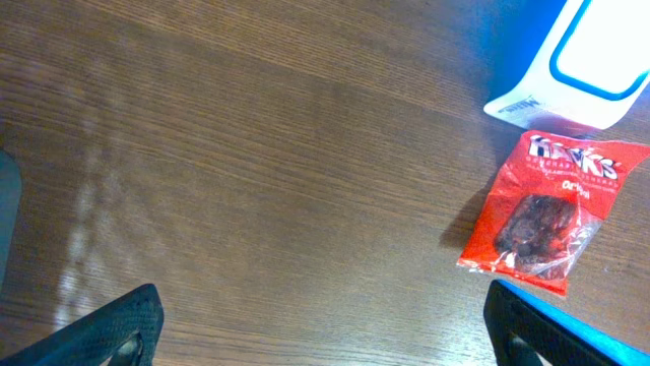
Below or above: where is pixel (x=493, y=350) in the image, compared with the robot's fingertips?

below

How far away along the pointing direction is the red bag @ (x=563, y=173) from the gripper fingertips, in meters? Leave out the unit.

0.179

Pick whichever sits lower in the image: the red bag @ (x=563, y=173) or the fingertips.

the fingertips

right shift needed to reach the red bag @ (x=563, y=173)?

yes

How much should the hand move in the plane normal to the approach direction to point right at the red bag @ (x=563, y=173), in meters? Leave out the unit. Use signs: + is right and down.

0.198, 0.040

